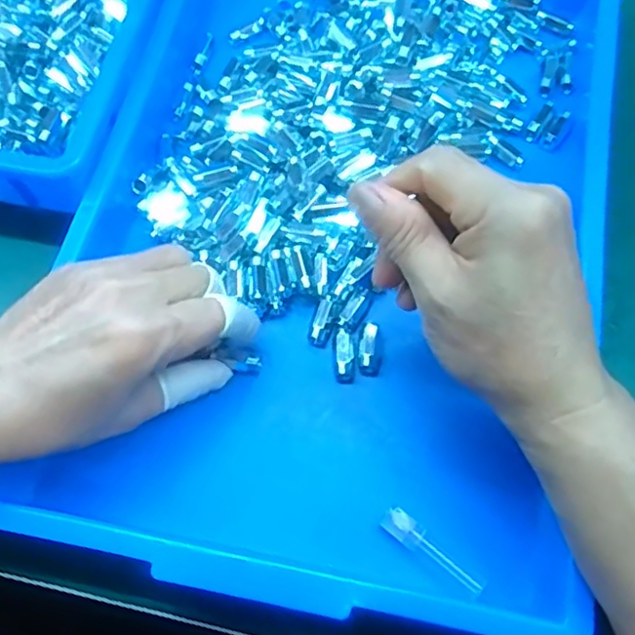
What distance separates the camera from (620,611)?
253 mm

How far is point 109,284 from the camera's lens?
28.7 centimetres

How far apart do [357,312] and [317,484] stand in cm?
9.8

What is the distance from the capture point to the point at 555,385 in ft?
0.811

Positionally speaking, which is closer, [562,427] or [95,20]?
[562,427]

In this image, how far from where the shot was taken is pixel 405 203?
0.268 meters

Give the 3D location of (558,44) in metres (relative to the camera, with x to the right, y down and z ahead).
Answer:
(0.166, -0.188, 0.440)

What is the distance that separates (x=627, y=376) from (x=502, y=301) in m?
0.152

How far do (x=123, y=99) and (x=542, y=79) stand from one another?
27.2cm

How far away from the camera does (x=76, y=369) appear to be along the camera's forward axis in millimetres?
275

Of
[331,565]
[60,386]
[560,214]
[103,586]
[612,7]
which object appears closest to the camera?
[560,214]

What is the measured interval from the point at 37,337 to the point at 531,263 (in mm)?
208

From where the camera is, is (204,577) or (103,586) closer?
(204,577)

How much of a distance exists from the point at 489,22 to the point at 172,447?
34.9 centimetres

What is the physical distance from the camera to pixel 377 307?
365 mm

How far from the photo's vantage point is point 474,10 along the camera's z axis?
443 mm

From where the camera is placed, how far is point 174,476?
332 millimetres

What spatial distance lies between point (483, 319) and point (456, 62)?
245 millimetres

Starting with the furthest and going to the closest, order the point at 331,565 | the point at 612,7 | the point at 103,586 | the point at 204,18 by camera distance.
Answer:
the point at 204,18 → the point at 612,7 → the point at 103,586 → the point at 331,565

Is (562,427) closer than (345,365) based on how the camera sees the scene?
Yes

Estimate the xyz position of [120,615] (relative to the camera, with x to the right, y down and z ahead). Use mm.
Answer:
(-167, 254, 542)

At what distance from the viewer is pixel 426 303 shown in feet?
0.866

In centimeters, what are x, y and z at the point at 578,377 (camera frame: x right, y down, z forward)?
(10.3, 2.4, 24.8)
